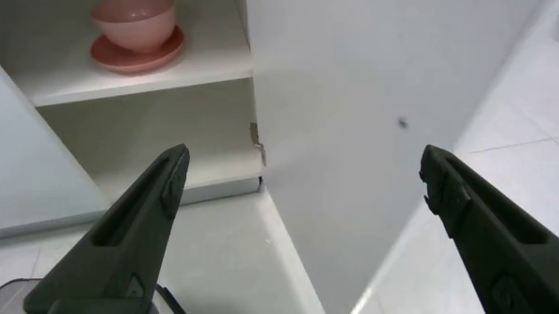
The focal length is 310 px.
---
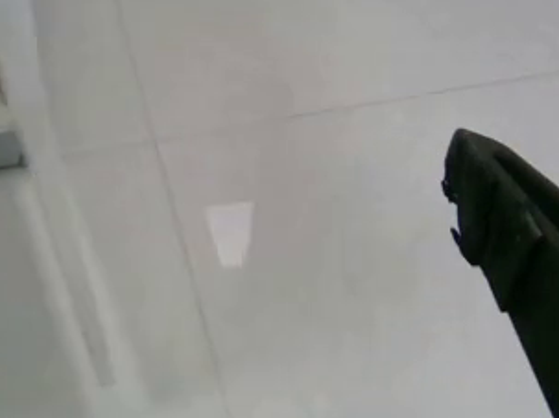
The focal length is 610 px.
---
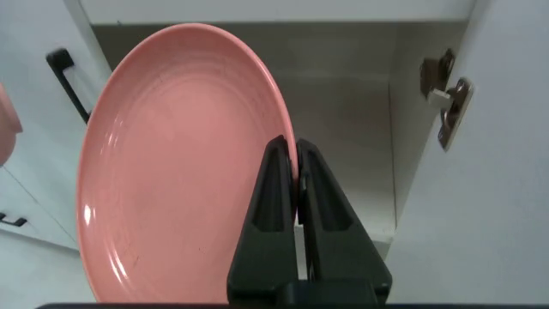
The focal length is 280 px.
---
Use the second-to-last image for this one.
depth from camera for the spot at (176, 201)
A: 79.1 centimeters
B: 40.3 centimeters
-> A
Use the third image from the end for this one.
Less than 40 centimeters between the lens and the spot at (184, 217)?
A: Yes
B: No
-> B
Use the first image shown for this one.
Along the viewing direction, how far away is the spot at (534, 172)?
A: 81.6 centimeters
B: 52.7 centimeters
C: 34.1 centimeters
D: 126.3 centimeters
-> A
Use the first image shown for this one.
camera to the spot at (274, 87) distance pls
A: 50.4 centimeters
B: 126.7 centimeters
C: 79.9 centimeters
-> A
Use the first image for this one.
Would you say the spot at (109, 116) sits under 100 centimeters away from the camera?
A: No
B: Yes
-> B
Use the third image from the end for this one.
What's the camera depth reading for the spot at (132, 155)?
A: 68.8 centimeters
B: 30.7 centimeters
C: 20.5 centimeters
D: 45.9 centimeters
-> A
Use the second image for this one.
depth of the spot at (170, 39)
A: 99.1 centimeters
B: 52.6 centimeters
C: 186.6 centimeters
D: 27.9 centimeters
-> A
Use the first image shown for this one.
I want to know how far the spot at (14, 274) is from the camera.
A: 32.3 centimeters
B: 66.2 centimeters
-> B
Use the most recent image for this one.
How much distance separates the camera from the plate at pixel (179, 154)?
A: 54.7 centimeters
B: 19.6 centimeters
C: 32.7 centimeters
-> B
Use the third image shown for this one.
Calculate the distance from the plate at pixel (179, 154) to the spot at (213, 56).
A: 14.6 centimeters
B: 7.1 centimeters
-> B
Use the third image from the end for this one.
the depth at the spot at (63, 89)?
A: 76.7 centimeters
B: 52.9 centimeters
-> B
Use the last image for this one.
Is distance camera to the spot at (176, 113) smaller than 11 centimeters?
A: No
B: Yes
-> A
